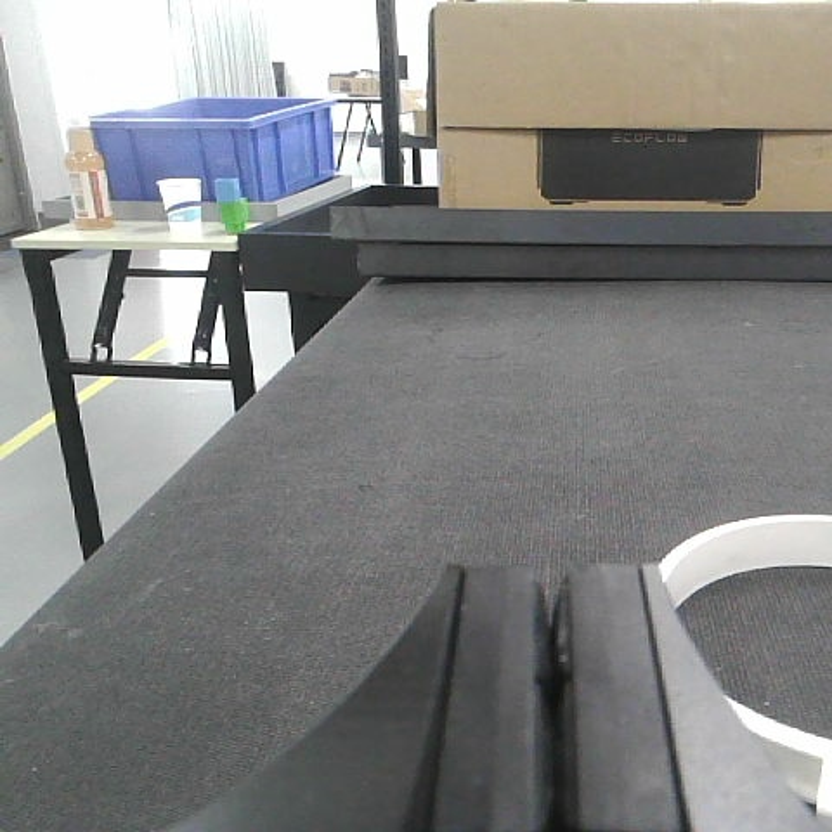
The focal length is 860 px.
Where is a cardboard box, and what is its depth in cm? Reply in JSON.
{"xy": [649, 103], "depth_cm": 90.5}
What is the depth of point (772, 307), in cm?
84.4
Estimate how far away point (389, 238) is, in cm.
93.3
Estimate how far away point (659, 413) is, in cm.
59.7
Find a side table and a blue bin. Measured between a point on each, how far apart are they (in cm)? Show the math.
Side table: at (129, 238), depth ≈ 136.5 cm
Blue bin: at (212, 146), depth ≈ 143.6 cm
Gap in the image plane ≈ 19.5 cm
Depth gap = 143.6 - 136.5 = 7.1 cm
Distance = √(gap in the image plane² + depth gap²) = √(19.5² + 7.1²) = 20.8 cm
